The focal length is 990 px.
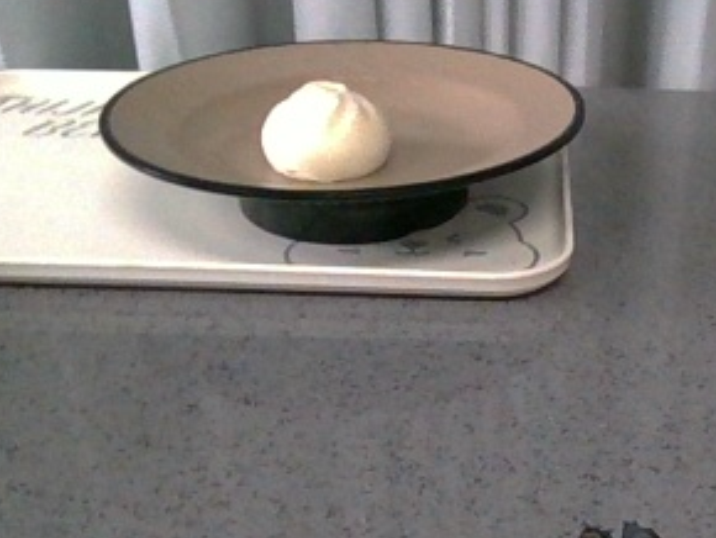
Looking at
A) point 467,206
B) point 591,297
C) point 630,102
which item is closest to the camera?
point 591,297

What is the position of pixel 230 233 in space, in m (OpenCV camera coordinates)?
(-0.058, -0.016, 0.478)

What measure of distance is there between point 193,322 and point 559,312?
0.149 m

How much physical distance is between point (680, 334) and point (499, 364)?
7.6 centimetres

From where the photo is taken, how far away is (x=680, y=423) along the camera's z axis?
12.85 inches

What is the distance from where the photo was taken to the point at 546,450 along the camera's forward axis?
0.317m

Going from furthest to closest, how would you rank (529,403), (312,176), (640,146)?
(640,146) > (312,176) > (529,403)

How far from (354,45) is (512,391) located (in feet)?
1.000

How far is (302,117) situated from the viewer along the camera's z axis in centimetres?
45.9

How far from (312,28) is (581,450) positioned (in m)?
0.460

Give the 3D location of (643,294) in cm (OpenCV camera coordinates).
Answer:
(12.2, 1.1, 41.1)

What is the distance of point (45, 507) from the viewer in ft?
1.026

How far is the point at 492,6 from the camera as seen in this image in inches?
26.65

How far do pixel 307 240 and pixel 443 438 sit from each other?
0.161 metres

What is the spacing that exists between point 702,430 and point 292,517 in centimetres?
14.0

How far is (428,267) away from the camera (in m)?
0.436

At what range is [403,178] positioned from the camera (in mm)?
473

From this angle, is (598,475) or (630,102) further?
(630,102)

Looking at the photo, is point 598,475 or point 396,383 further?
point 396,383

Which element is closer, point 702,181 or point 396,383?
point 396,383

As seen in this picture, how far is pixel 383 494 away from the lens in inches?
11.97

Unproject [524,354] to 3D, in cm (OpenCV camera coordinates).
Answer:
(6.4, 3.3, 37.3)

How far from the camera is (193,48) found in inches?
28.30
